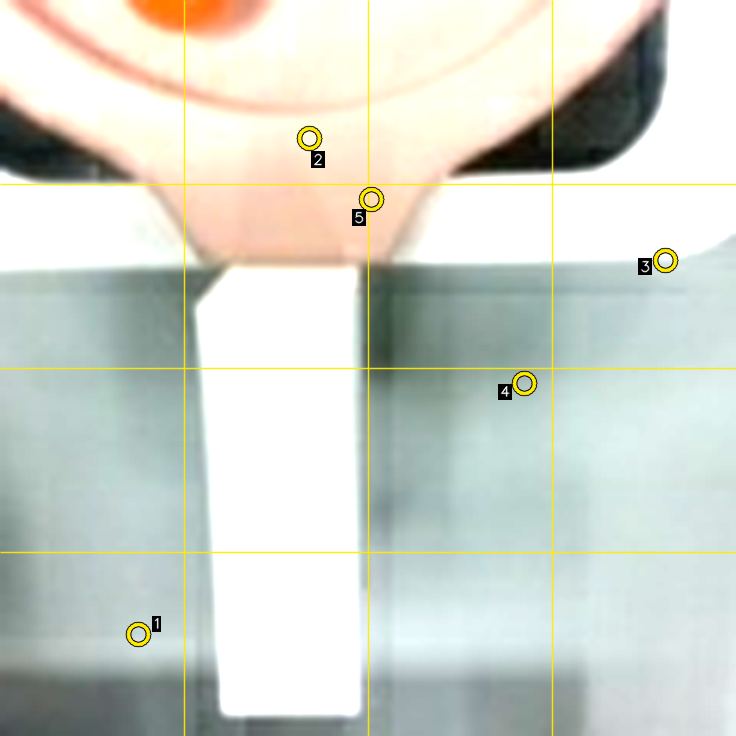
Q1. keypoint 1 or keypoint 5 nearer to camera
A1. Pretty sure it's keypoint 5.

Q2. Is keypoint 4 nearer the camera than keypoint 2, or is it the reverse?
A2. It looks like keypoint 2 is nearer.

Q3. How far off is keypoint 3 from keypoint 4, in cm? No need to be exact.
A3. Estimated: 4cm.

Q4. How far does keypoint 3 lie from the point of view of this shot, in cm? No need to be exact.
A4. The camera is 19cm from keypoint 3.

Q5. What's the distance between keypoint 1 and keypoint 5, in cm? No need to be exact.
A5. The distance is about 13cm.

